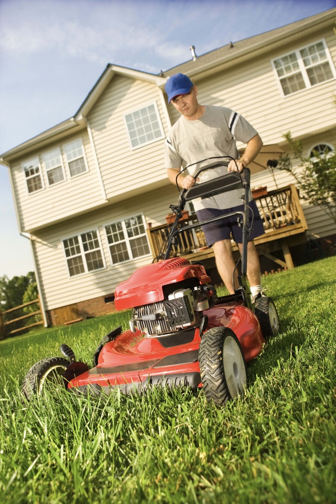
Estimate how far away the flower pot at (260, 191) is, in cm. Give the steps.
Opposite edges: (252, 194), (267, 190)
Actual size ~ 37.7 cm
Apparent size = sqrt((267 - 252)**2 + (194 - 190)**2) = 16 px
Focal length ~ 390 px
Distance from the camera = focal length * actual size / apparent size = 390 * 37.7 / 16 = 918.9 cm
